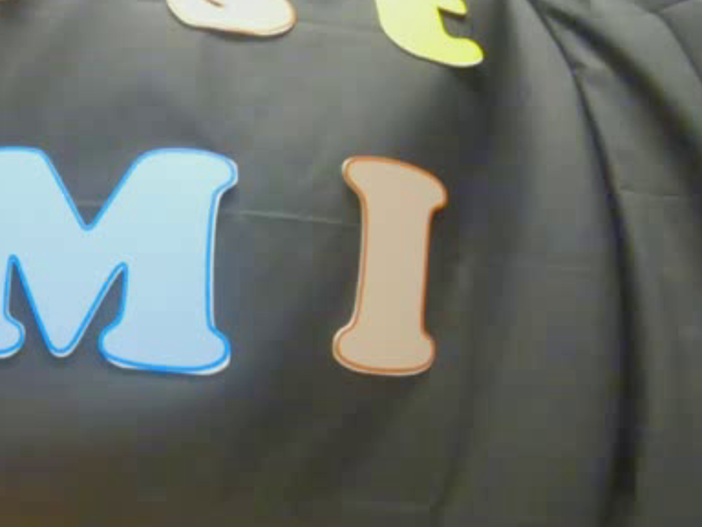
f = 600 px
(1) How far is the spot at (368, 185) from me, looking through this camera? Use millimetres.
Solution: 788
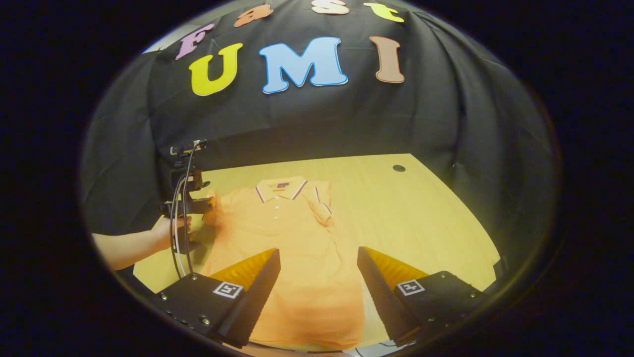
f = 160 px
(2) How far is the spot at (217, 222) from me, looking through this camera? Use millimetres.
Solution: 368
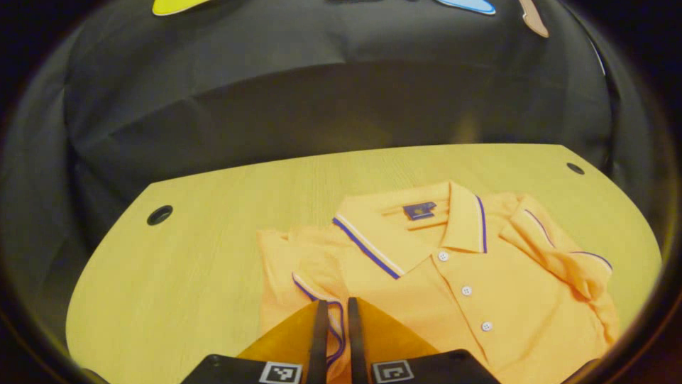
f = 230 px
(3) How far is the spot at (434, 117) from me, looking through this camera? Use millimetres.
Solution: 403
